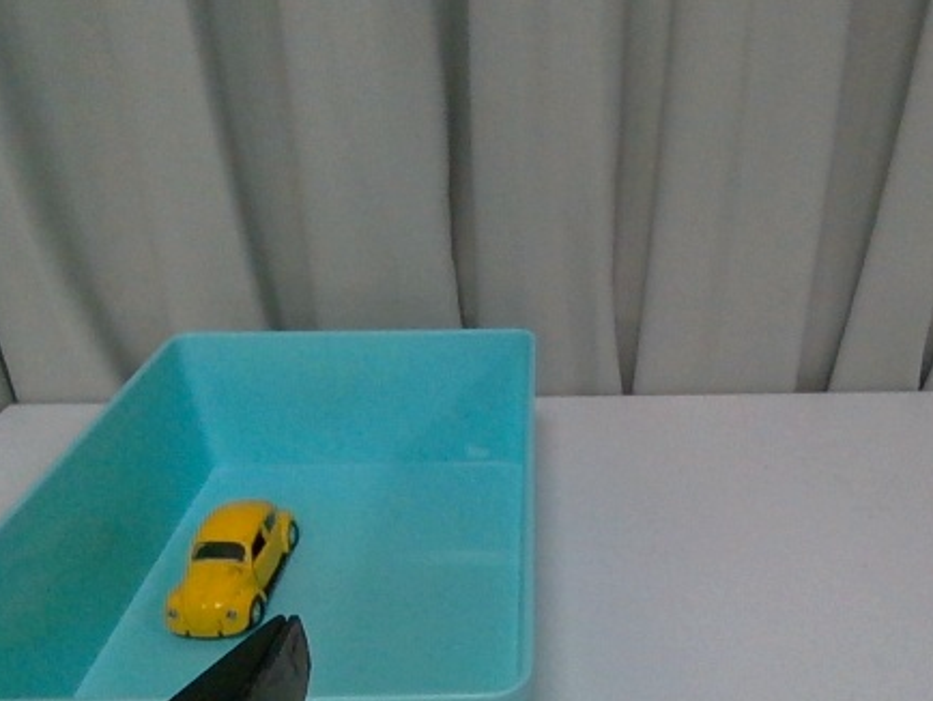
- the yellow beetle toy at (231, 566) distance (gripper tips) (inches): 15.3
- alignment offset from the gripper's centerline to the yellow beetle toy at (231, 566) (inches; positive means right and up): [-7.0, -8.2]
